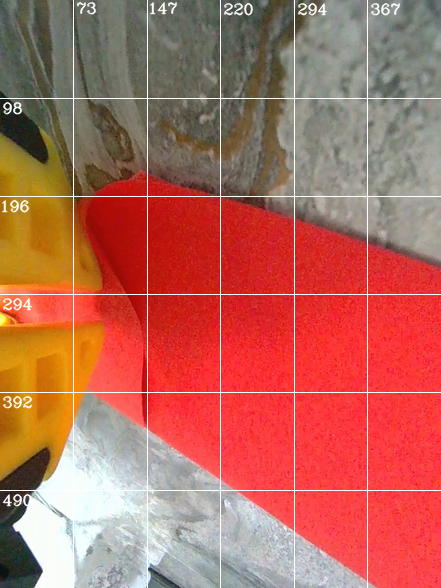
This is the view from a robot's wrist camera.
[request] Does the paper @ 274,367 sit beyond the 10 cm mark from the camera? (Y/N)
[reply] N
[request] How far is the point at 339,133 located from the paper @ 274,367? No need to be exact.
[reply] 5 cm
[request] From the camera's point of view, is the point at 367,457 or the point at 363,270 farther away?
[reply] the point at 367,457
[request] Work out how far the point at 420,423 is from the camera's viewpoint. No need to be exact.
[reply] 6 cm
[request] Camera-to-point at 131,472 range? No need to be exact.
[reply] 19 cm
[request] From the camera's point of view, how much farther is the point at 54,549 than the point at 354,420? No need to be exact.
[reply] 51 cm
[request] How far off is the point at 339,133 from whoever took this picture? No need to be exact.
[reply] 4 cm
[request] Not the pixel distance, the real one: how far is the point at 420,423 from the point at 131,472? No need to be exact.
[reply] 17 cm
